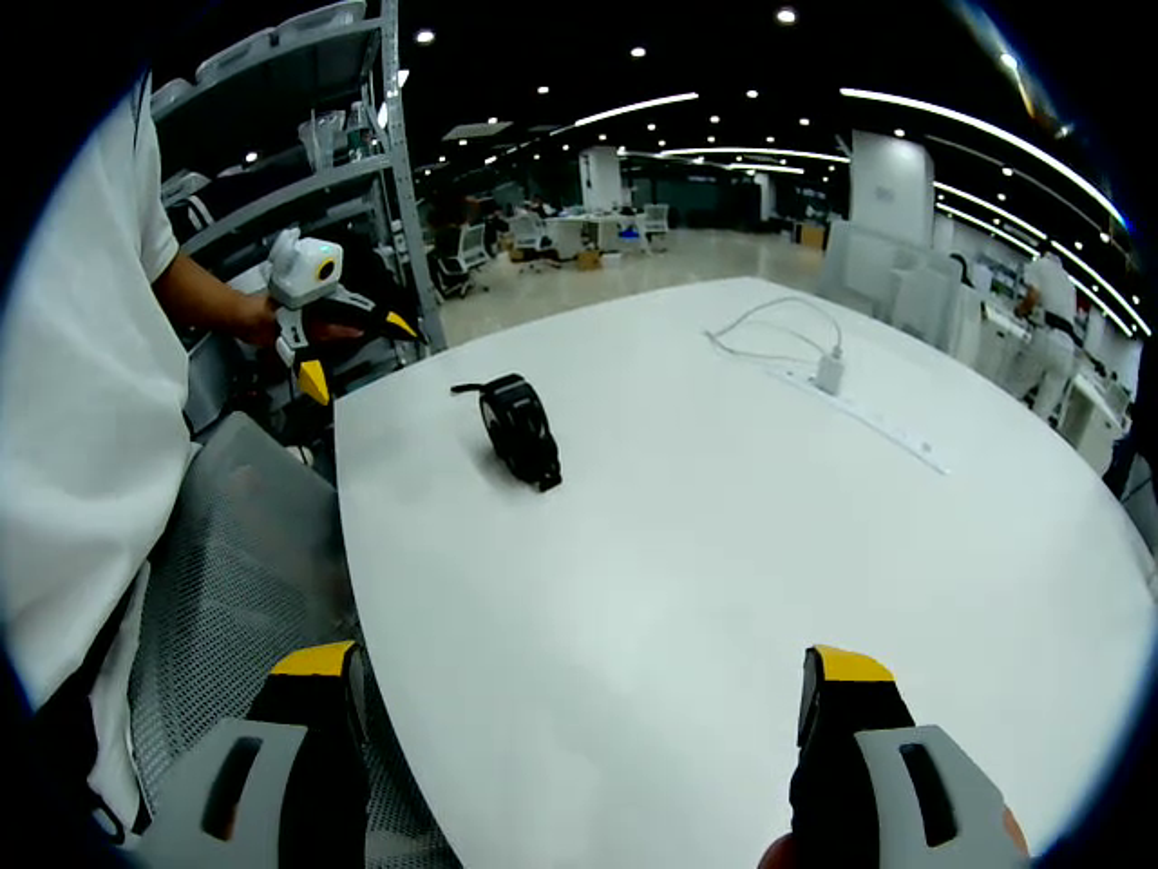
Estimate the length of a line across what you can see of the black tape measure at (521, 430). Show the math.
Physical size: about 11.4 cm
Endpoints: (487, 383), (559, 482)
Size in the image = sqrt((559 - 487)^2 + (482 - 383)^2) = 122 px
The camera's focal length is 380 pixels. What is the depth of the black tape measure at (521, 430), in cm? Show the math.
Depth = focal length * physical size / size in the image = 380 * 11.4 / 122 = 35.5 cm
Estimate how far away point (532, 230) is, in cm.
375.5
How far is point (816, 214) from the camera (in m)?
3.900
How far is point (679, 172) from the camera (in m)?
4.407
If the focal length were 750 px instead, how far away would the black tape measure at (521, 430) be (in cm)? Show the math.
Depth = focal length * physical size / size in the image = 750 * 11.4 / 122 = 70.1 cm
